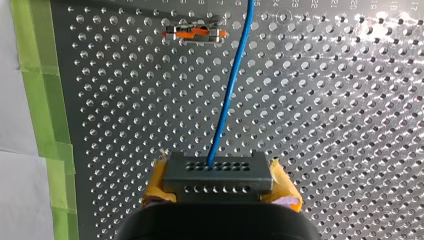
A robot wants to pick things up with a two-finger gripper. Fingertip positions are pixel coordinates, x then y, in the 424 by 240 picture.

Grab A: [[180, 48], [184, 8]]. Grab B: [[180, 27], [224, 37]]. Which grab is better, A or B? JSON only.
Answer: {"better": "A", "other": "too_narrow"}

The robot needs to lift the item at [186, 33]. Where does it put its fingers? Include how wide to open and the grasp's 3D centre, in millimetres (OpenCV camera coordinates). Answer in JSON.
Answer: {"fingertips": [[200, 55], [205, 8]], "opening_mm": 32, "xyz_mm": [-7, -67, 210]}

